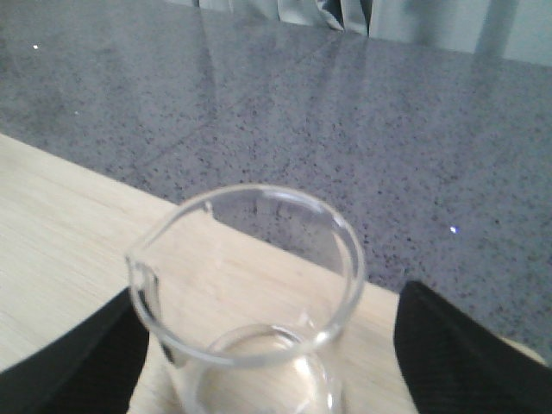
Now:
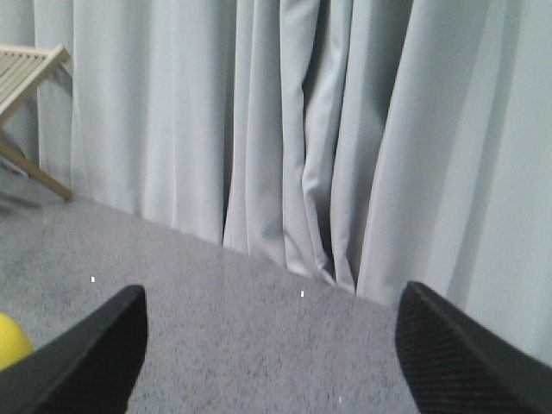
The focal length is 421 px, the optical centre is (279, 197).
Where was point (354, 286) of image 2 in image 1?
[367, 25]
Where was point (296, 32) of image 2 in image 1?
out of view
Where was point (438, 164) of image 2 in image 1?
out of view
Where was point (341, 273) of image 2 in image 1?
[350, 11]
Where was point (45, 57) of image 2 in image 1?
out of view
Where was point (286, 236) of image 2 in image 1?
out of view
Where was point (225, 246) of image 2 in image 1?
[202, 5]
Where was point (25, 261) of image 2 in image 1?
out of view
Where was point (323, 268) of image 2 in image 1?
[326, 7]
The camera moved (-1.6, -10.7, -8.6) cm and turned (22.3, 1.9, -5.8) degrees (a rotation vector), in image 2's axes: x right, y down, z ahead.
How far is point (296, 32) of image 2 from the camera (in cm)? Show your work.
In image 1: out of view, so can't triangulate
Estimated depth ≈ 52.0 cm
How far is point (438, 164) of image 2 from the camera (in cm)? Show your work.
In image 1: out of view, so can't triangulate
Estimated depth ≈ 50.0 cm
